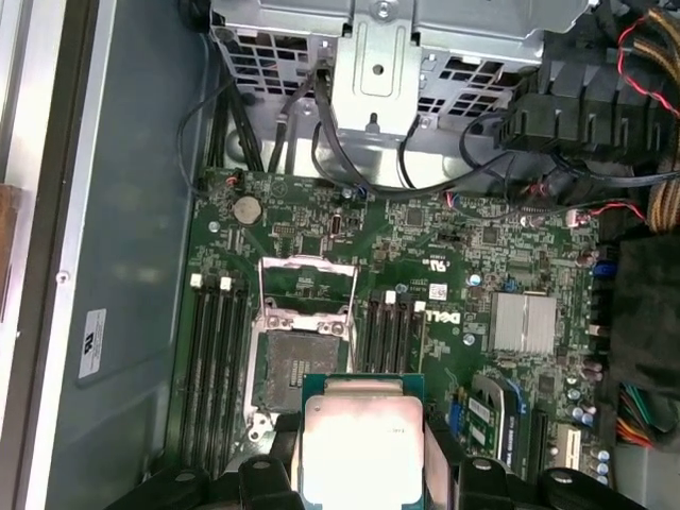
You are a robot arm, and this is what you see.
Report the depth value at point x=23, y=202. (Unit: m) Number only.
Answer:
0.326
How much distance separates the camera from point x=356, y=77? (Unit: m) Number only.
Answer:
0.235
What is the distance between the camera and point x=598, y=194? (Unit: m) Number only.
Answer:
0.313
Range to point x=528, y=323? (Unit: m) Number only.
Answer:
0.302
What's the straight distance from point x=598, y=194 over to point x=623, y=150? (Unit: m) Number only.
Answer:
0.068
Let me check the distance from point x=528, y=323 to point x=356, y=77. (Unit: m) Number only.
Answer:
0.206
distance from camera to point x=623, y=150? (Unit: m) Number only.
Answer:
0.251
